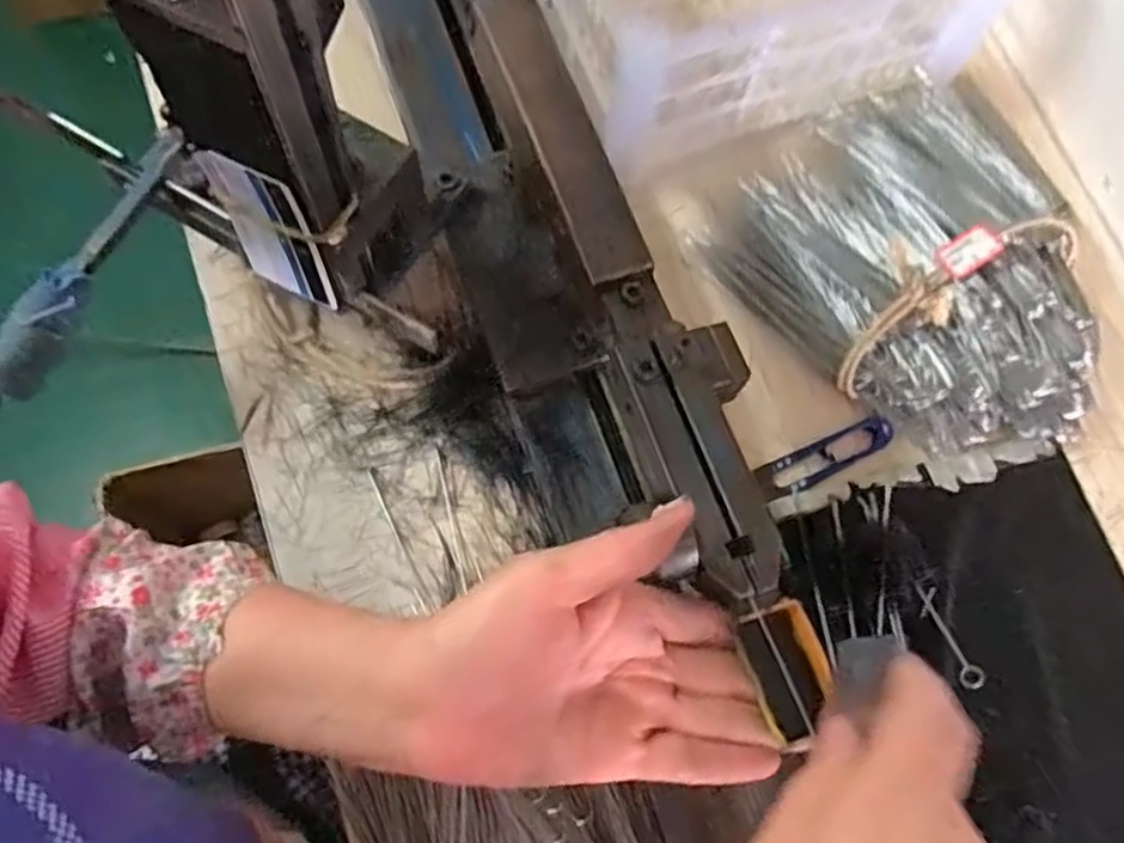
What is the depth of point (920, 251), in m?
0.476
